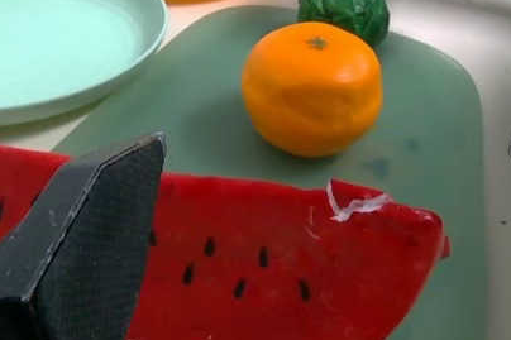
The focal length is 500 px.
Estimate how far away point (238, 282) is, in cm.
14.1
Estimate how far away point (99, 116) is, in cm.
26.6
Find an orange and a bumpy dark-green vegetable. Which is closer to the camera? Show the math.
Orange: at (310, 76), depth: about 23.4 cm
Bumpy dark-green vegetable: at (349, 3), depth: about 32.8 cm
Comparison: 23.4 < 32.8
Closer to the camera: orange
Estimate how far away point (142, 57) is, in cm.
29.0
